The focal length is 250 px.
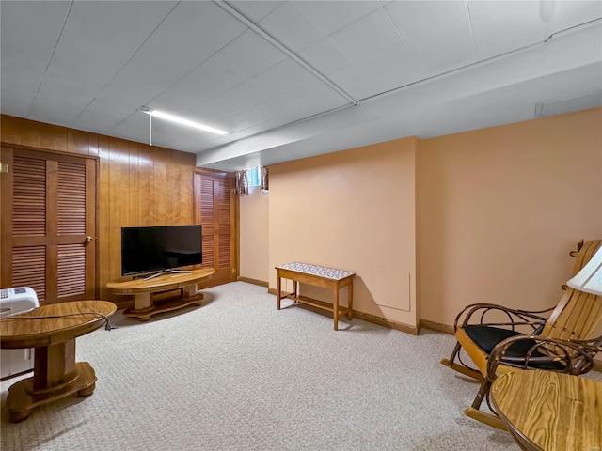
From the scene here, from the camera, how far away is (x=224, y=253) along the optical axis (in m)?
5.21

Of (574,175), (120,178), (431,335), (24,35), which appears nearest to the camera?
(24,35)

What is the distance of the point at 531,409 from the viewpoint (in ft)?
3.05

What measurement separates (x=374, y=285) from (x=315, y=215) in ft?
4.46

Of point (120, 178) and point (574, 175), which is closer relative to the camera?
point (574, 175)

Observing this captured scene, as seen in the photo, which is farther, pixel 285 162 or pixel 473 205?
pixel 285 162

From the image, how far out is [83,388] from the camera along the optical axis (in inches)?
76.4

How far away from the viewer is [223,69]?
2.06m

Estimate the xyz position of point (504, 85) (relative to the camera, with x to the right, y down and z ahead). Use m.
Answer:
(1.53, -1.06, 1.90)

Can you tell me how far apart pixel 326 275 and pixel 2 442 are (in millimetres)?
2907

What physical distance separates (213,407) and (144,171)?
3.65 m

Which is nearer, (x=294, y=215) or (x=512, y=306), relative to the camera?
(x=512, y=306)

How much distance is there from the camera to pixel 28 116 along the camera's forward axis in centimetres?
298

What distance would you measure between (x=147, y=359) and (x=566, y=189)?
434 cm

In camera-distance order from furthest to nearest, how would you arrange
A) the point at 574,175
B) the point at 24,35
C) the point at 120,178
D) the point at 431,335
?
the point at 120,178 > the point at 431,335 > the point at 574,175 > the point at 24,35

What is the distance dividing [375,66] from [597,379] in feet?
10.4

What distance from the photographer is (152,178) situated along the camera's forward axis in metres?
4.17

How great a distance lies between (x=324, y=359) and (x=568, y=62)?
9.80 feet

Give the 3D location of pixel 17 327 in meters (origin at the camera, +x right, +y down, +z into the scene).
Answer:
(-1.98, 0.71, 1.76)

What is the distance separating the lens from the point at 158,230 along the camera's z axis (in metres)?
3.90

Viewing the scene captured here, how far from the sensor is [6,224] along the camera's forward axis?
116 inches

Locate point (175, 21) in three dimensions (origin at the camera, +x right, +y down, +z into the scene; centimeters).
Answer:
(-78, -127, 157)

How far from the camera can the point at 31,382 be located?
1930 mm
